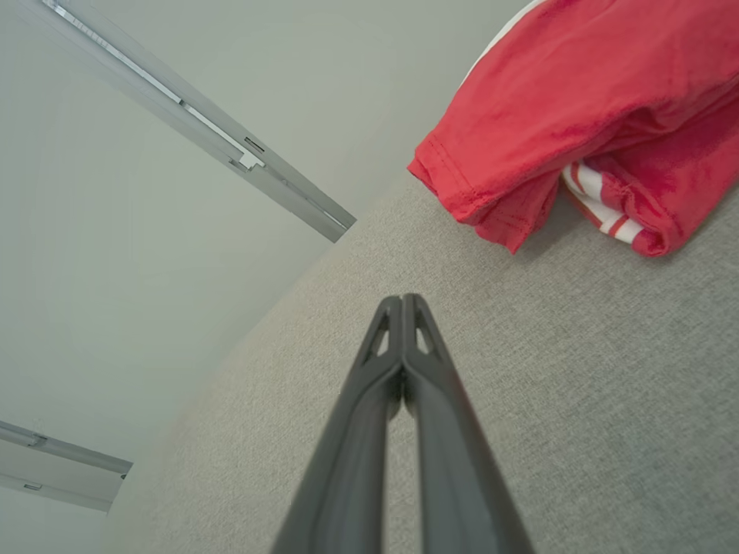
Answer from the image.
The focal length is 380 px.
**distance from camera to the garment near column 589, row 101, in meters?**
0.155

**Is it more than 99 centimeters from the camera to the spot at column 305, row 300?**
no

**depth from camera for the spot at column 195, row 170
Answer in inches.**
25.8

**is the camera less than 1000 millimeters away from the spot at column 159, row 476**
yes

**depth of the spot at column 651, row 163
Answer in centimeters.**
15.8

